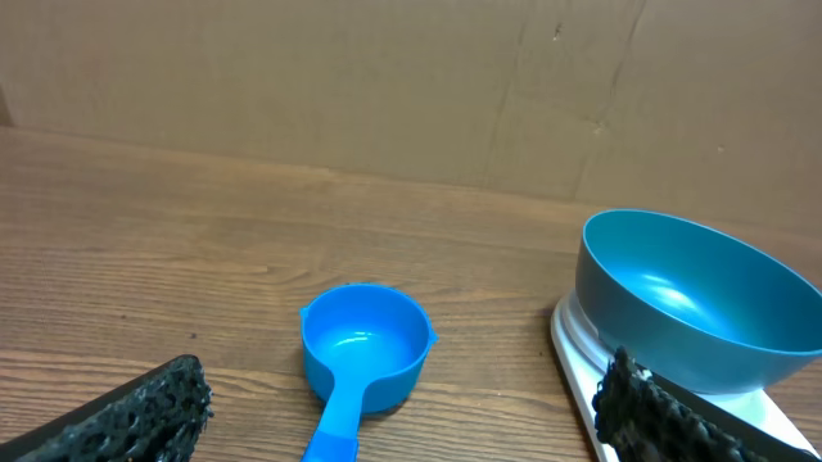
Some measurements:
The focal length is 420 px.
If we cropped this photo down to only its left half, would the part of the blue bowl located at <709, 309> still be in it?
no
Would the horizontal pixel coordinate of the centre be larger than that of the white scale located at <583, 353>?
no
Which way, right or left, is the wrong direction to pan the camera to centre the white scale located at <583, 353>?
left
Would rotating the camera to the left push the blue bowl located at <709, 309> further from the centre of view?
yes
